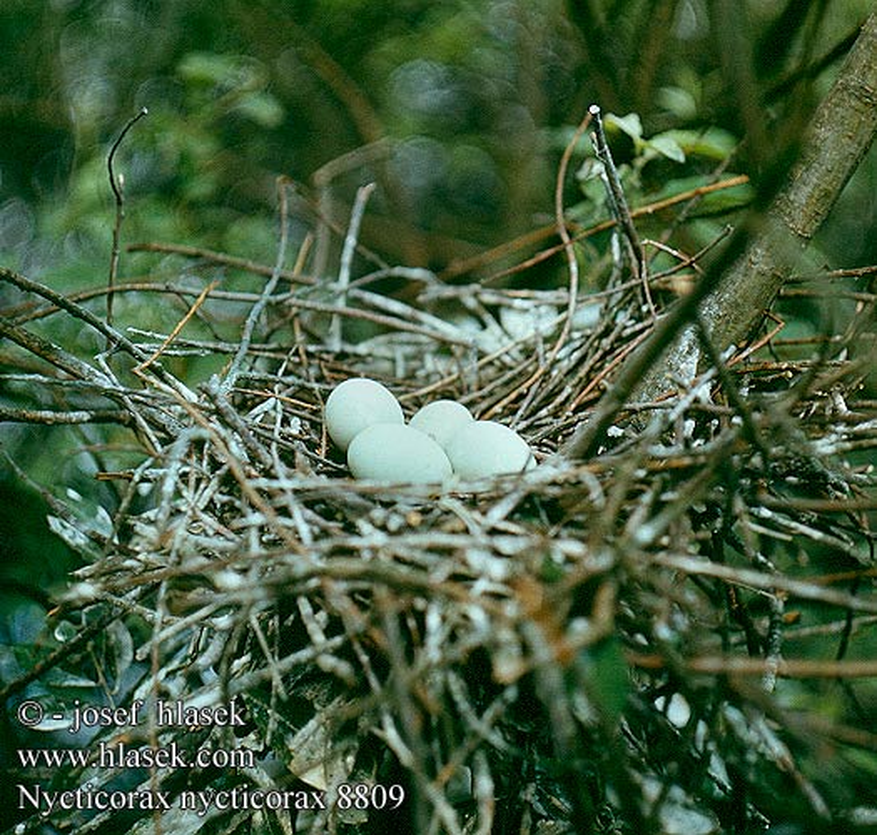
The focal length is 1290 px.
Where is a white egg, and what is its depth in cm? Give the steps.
Position in the image: (398, 455)
Edge pixels: (349, 448), (450, 465)
Span in the image = √((450 − 349)² + (465 − 448)²) = 102 px
True span ≈ 4.8 cm
Depth = focal length × true span / span in the image = 1290 × 4.8 / 102 = 60.7 cm
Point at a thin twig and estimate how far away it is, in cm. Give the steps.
Position in the image: (119, 214)
Edge pixels: (107, 349), (129, 119)
Span in the image = √((129 − 107)² + (349 − 119)²) = 231 px
True span ≈ 12.7 cm
Depth = focal length × true span / span in the image = 1290 × 12.7 / 231 = 70.9 cm
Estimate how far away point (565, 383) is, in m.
0.707
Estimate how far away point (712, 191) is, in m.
0.756
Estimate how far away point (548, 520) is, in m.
0.557
